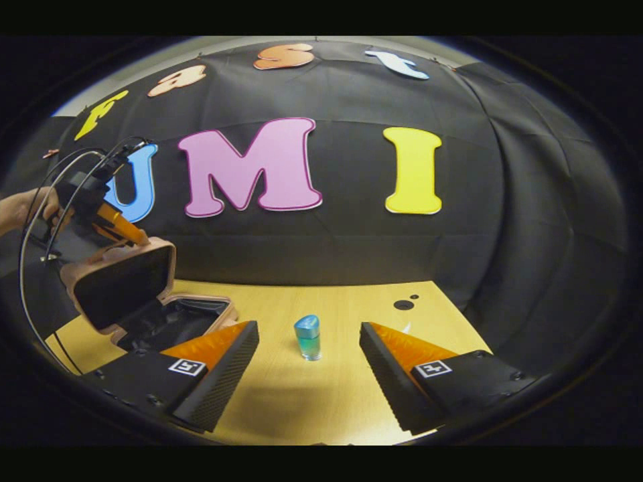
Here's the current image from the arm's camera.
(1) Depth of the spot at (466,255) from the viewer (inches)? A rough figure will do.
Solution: Approximately 21 inches.
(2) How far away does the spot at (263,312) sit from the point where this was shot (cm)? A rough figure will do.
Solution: About 47 centimetres from the camera.
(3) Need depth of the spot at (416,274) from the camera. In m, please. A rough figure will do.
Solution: 0.56 metres, roughly.
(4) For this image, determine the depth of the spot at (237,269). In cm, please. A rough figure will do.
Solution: Around 55 centimetres.
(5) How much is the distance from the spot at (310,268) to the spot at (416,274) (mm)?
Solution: Straight line: 323 millimetres.
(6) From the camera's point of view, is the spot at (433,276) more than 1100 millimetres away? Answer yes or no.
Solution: no
